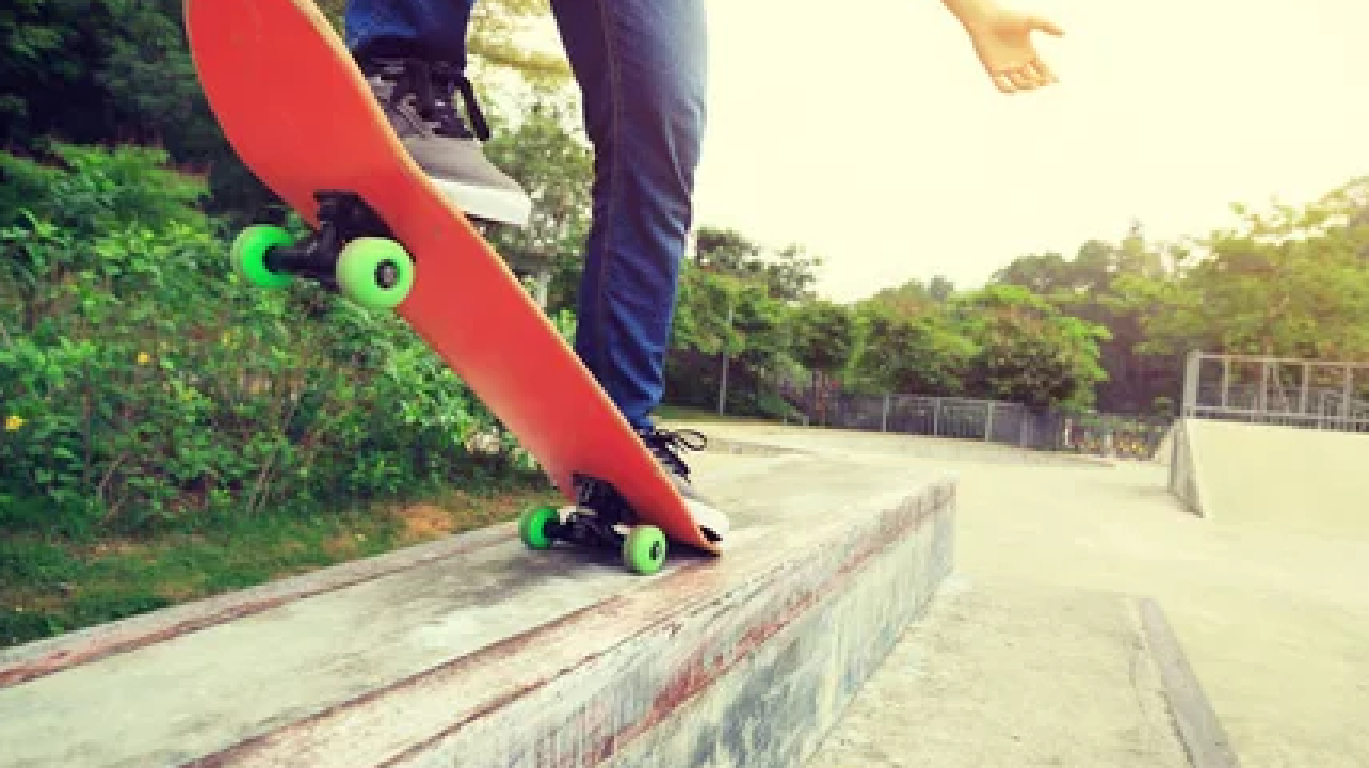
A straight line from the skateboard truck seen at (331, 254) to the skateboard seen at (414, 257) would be 8.4 cm long.
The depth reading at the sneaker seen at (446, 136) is 99.8 cm.
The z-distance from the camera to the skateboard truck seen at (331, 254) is 92.1 cm.
